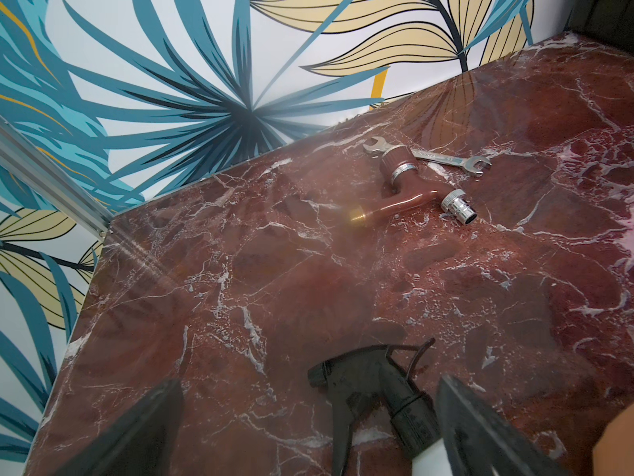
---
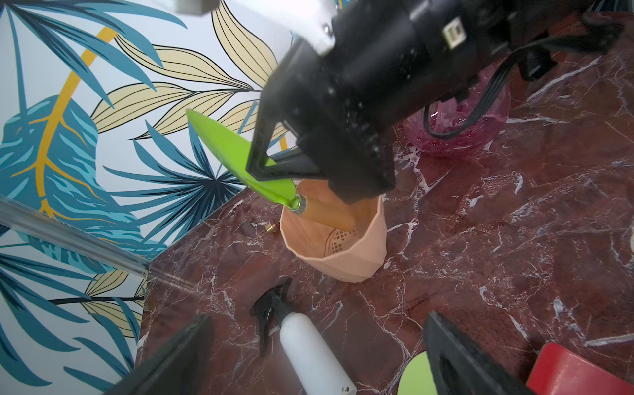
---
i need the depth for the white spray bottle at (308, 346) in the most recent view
around 27.7 cm
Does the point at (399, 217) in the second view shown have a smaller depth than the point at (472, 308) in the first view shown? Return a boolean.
false
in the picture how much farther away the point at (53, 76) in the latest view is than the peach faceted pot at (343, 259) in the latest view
around 14.3 cm
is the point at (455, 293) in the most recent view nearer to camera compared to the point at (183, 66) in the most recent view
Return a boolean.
true
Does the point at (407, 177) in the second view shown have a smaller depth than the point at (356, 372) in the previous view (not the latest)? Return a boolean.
false
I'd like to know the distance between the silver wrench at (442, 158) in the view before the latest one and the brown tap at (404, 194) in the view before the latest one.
around 8.4 cm
